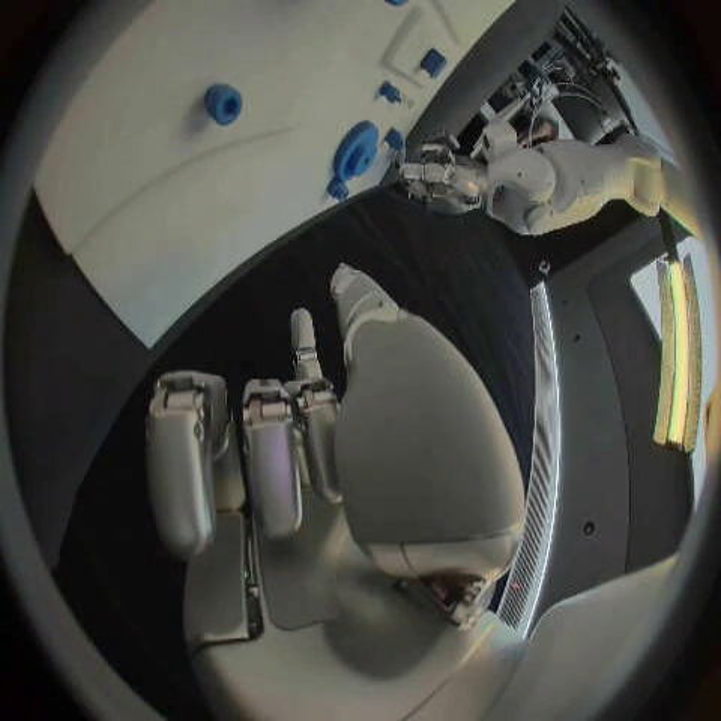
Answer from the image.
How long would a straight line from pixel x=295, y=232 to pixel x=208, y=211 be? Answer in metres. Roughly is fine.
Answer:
About 0.14 m.
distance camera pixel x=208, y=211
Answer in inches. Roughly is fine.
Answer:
4 in or so.
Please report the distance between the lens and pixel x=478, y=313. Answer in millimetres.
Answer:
Pixel x=478, y=313 sits about 1114 mm away.
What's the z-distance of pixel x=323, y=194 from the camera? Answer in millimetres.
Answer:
Its depth is about 215 mm.
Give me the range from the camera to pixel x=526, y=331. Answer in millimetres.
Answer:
Its depth is about 1496 mm.
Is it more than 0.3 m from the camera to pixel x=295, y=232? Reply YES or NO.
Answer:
NO
